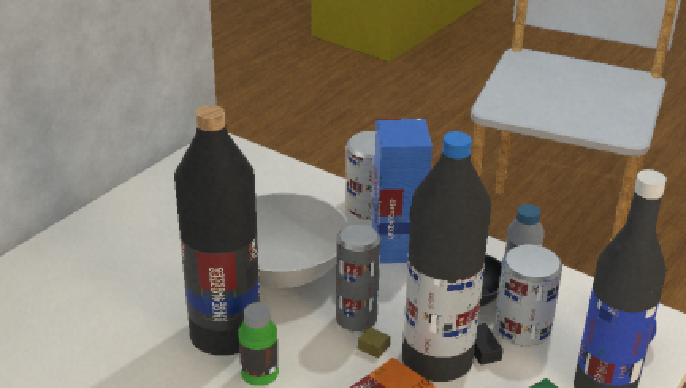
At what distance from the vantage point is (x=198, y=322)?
1.257 meters

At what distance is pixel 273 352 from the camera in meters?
1.215

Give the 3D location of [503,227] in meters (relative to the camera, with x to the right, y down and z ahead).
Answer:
(0.453, 0.094, 2.936)

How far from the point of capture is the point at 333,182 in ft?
5.256

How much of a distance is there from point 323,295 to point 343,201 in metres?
0.222

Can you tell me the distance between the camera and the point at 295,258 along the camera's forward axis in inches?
56.44

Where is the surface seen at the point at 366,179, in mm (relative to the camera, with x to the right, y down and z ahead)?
(34, -20, 1480)

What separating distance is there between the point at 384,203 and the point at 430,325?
23.5cm

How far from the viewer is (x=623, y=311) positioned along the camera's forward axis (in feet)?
3.671

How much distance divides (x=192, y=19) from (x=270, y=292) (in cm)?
47.0

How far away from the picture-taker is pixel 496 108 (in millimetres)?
2559

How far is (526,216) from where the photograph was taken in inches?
53.17

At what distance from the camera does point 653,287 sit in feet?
3.620

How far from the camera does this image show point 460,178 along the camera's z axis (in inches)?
43.57

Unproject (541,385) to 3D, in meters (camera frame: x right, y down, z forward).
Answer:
(0.228, 0.221, 1.186)
